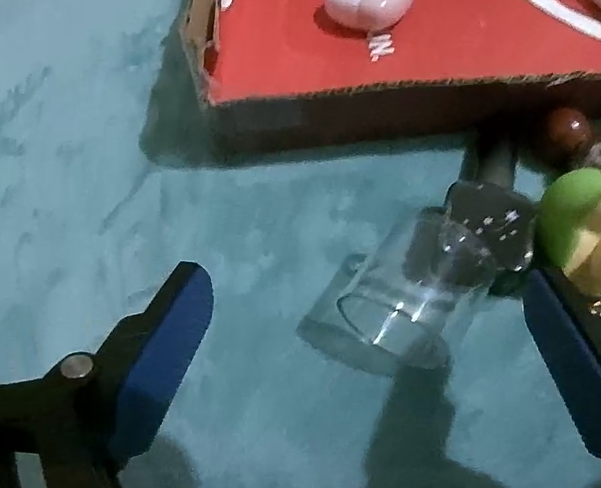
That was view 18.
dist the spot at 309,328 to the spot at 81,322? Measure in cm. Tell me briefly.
roughly 9.1cm
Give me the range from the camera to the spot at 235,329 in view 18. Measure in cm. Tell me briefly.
It's 16.5cm away.
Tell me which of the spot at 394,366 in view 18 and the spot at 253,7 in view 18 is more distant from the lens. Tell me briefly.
It's the spot at 253,7 in view 18.
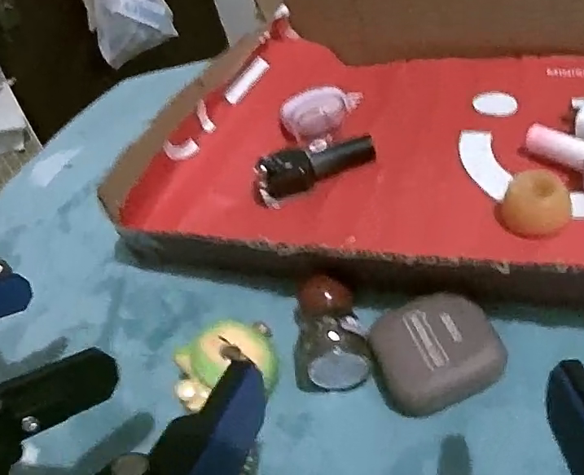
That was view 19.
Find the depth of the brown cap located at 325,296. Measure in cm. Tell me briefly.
It's about 22.4cm away.
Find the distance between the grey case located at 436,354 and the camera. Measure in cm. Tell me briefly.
Its depth is about 18.6cm.
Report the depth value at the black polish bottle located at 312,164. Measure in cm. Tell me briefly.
The black polish bottle located at 312,164 sits about 31.3cm away.
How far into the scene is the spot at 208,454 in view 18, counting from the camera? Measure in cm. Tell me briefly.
14.2cm.
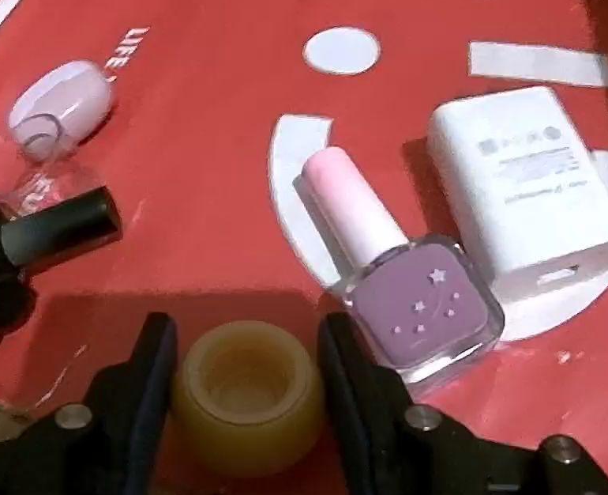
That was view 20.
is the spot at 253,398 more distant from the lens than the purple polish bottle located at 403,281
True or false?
false
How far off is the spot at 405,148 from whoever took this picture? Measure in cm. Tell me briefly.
It's 16.8cm away.
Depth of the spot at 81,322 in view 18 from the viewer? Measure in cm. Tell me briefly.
17.3cm from the camera.
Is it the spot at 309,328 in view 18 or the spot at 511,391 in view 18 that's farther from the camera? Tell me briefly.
The spot at 309,328 in view 18 is further away.
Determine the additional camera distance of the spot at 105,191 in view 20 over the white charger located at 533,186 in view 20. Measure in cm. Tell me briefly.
The spot at 105,191 in view 20 sits 3.0cm further back.
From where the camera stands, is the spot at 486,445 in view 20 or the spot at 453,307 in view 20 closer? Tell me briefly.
Looks like the spot at 486,445 in view 20.
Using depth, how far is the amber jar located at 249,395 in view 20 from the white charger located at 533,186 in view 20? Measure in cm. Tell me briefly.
Looks like 9.1cm.
